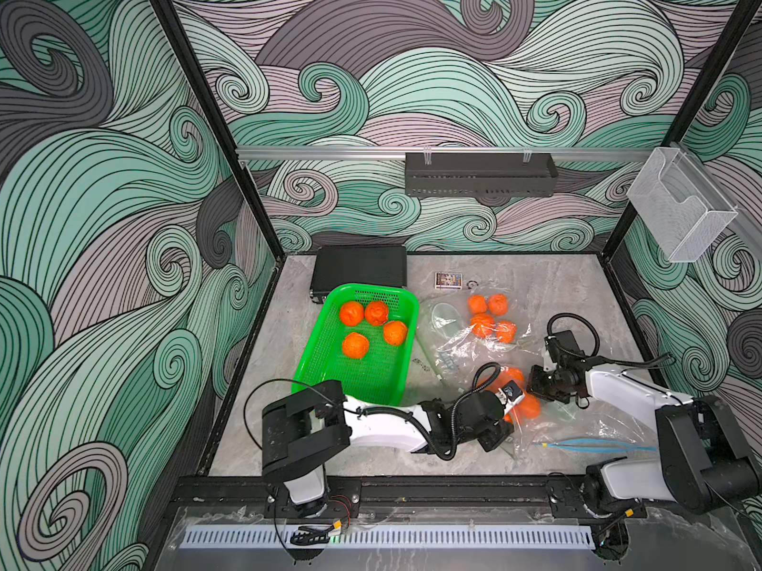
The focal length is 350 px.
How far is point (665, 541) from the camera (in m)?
0.71
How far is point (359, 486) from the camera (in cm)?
76.0
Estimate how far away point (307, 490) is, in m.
0.60
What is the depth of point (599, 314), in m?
1.07
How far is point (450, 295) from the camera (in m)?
1.10
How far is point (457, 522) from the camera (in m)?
0.72
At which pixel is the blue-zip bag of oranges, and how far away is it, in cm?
(567, 435), 83.6 cm
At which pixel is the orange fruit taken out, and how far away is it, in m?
(351, 313), 0.987 m
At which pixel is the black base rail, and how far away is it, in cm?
(343, 495), 74.5 cm
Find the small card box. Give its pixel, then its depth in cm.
(444, 280), 113.5 cm
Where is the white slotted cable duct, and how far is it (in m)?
(353, 537), 0.710 m
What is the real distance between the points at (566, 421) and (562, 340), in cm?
24.2
